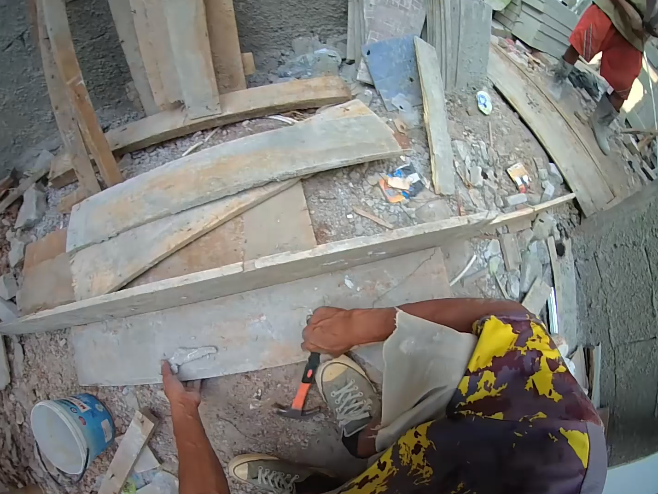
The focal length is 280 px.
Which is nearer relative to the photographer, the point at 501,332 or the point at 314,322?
the point at 501,332

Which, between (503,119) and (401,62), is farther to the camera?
(503,119)

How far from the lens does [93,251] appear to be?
54.8cm

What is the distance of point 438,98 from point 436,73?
0.381 ft

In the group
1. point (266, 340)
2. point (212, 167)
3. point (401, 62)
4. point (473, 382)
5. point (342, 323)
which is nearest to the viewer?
point (473, 382)

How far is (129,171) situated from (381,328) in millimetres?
866

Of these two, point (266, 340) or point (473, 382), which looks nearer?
point (473, 382)

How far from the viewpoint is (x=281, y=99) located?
0.750 metres

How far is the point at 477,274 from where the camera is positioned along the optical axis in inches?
26.81

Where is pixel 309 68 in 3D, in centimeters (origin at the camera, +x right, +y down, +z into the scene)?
(-5.7, -64.0, 87.2)

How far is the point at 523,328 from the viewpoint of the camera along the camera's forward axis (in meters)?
0.265

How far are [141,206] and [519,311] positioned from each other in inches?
30.64

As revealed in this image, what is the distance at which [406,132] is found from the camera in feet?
2.632

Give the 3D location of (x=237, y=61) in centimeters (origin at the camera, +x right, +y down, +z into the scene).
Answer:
(-26.0, -55.8, 68.0)

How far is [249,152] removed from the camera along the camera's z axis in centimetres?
64.3

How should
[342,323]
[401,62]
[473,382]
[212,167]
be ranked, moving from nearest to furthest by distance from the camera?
[473,382] → [342,323] → [212,167] → [401,62]

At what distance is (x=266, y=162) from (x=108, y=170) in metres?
0.464

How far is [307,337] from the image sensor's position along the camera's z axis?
0.463 m

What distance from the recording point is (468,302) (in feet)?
1.137

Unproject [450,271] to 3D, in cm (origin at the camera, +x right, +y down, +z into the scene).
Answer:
(31.3, 6.0, 68.1)

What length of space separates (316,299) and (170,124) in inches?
26.39

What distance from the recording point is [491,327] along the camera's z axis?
0.267 meters

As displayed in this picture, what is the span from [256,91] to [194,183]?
14.36 inches
